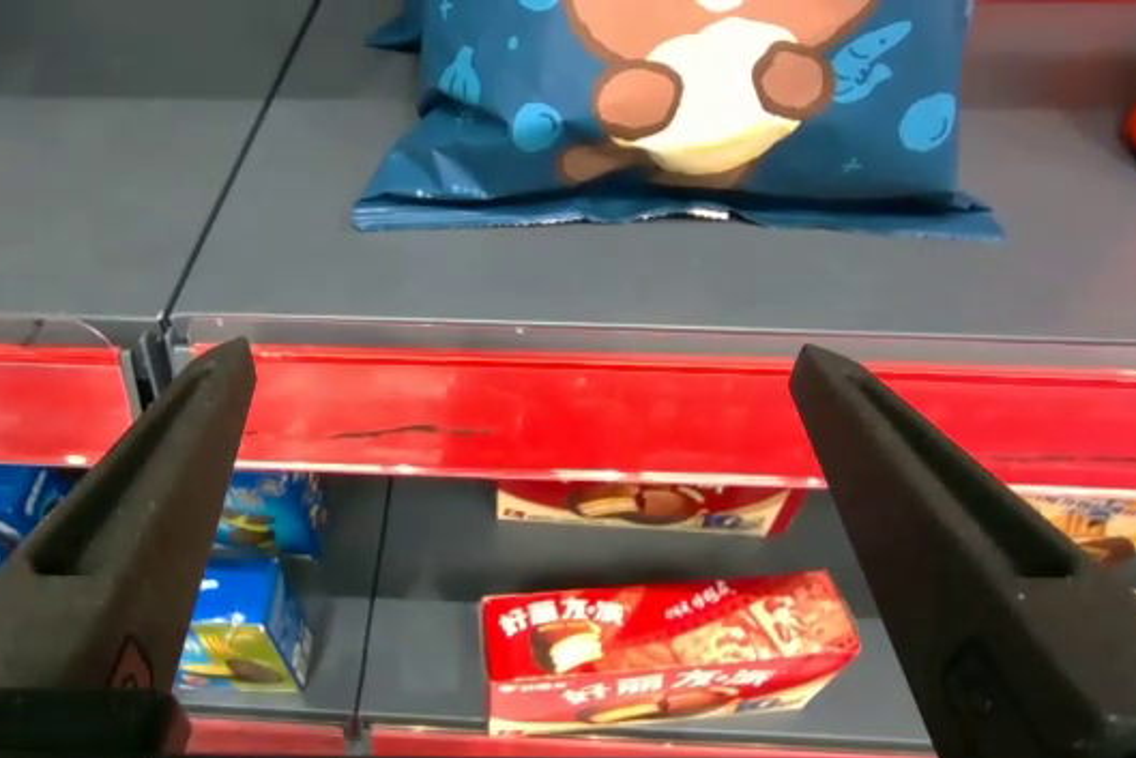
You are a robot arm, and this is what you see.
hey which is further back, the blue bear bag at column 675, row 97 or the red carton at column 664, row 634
red carton
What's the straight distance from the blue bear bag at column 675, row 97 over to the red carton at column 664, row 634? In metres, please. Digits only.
0.369
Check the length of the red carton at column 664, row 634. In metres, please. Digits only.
0.246
